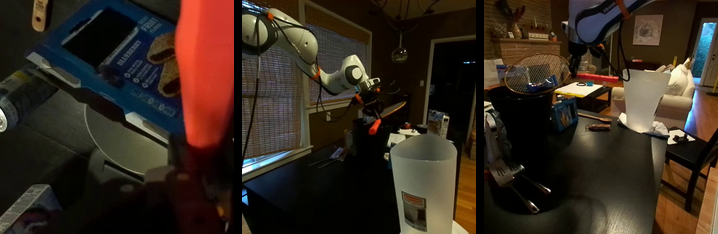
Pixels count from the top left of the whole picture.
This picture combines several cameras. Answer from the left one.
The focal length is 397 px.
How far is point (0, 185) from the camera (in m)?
0.936
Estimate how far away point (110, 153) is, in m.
0.619
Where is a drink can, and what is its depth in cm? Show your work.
Location: (14, 101)
Edges: (0, 82), (27, 114)
Span in pixels = sqrt((27 - 0)^2 + (114 - 82)^2) = 42 px
Actual span ≈ 6.4 cm
Depth = focal length * actual span / span in pixels = 397 * 6.4 / 42 = 60.5 cm
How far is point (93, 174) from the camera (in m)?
0.730
